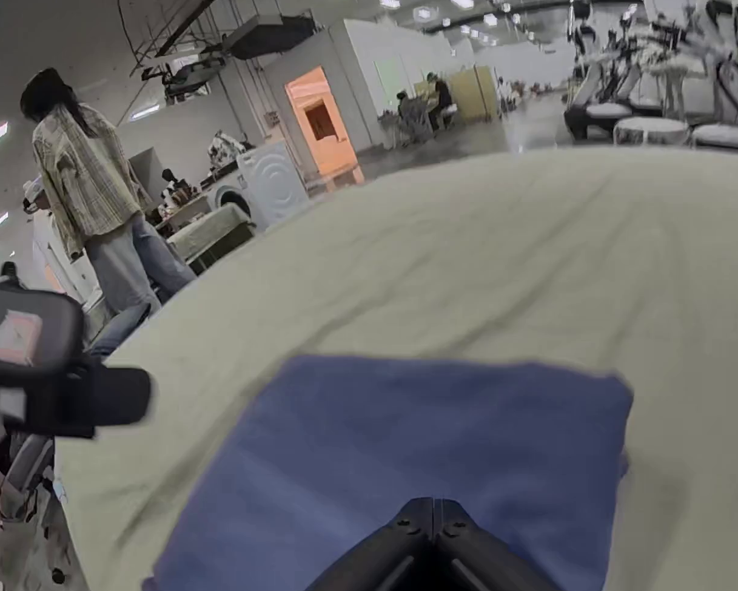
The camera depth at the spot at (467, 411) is 16.9 cm.
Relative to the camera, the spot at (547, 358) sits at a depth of 19.9 cm.
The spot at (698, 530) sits 7.3 cm from the camera.
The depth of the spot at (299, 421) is 21.8 cm.
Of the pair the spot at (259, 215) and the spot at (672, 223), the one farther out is the spot at (259, 215).
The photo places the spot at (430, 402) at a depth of 18.6 cm.
